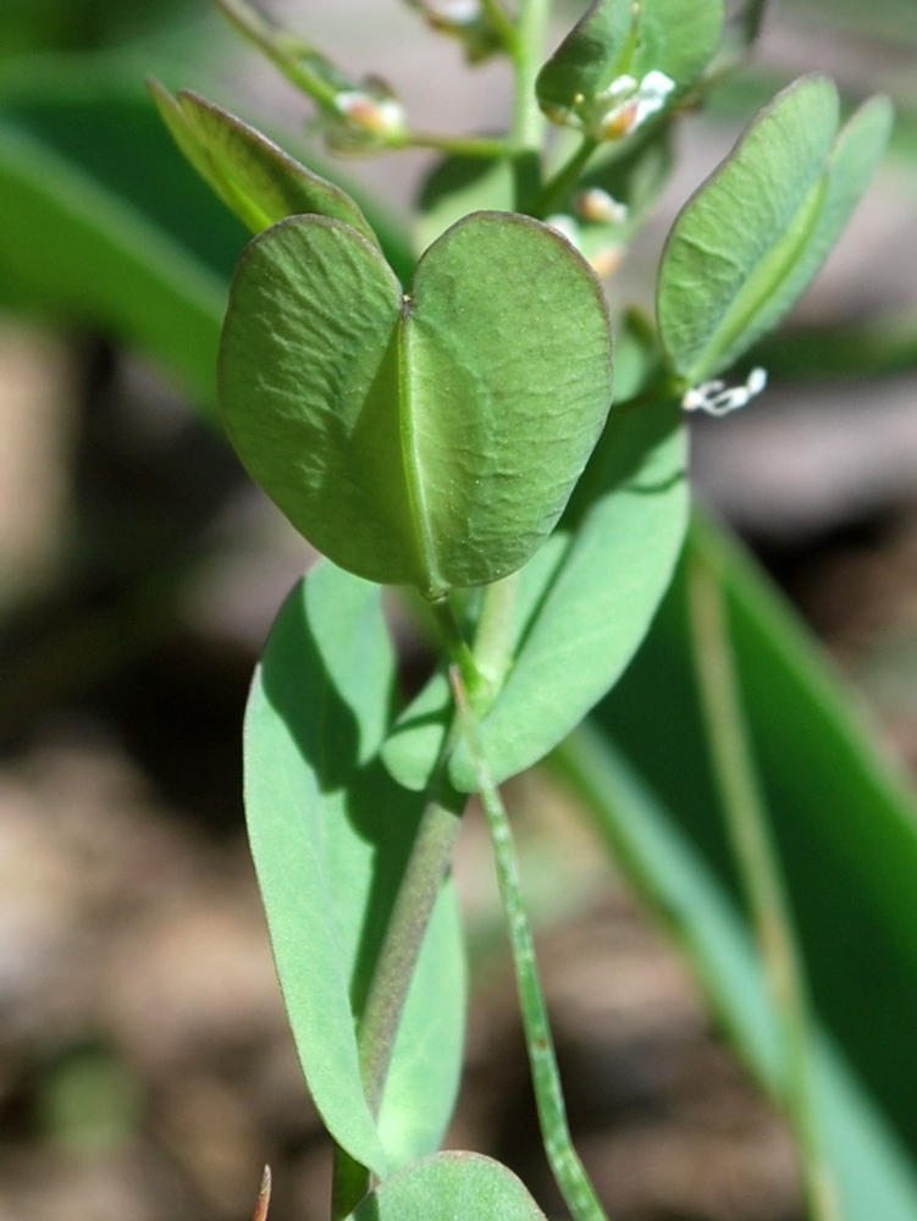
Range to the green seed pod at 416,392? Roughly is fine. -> Approximately 3 inches.
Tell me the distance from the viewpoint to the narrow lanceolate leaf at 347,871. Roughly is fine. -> Approximately 3 inches.
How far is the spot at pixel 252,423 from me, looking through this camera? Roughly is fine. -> Approximately 3 inches.
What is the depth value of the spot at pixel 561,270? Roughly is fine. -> Approximately 3 inches.
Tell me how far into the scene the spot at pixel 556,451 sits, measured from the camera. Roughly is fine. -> Approximately 3 inches.
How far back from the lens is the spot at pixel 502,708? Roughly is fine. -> Approximately 3 inches.
